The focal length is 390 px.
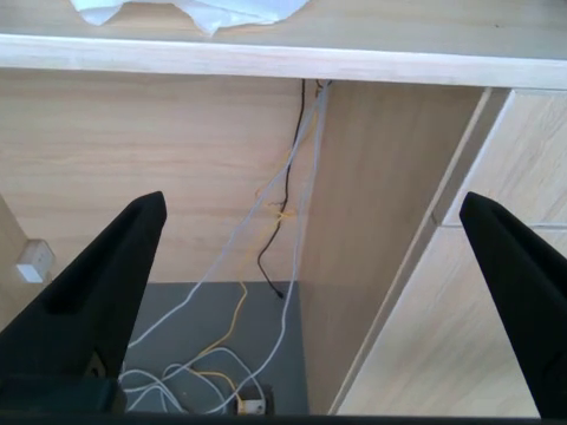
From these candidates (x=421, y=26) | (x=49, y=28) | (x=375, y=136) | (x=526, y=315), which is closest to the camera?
(x=526, y=315)

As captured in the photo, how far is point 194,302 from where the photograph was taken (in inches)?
44.18

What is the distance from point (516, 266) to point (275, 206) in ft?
2.855

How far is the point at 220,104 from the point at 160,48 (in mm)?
564

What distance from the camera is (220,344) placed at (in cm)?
105.3

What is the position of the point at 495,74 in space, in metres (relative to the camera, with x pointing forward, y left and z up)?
(0.244, -0.132, 0.086)

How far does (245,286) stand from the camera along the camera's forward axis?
1.164m

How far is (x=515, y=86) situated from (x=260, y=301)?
3.197 feet

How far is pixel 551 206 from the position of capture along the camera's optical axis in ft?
1.139

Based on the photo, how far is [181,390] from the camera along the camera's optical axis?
978mm

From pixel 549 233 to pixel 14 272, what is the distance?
109.4 centimetres

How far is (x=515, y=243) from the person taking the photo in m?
0.105

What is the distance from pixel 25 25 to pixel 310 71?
0.534 feet

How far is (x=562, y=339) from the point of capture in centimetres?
8.3

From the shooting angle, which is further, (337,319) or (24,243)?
(24,243)

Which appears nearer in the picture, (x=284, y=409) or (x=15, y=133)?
(x=15, y=133)

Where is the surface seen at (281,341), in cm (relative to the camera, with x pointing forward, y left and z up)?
(106.8, 0.6, -36.1)

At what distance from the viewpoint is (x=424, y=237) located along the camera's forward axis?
1.196ft

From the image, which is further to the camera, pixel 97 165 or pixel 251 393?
pixel 251 393

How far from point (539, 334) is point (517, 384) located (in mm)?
695

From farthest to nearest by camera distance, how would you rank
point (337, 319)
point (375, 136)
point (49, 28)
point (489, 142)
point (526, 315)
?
point (337, 319) → point (375, 136) → point (489, 142) → point (49, 28) → point (526, 315)

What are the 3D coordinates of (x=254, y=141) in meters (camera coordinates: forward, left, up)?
(0.833, 0.062, 0.148)

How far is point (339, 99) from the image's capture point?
0.661 meters
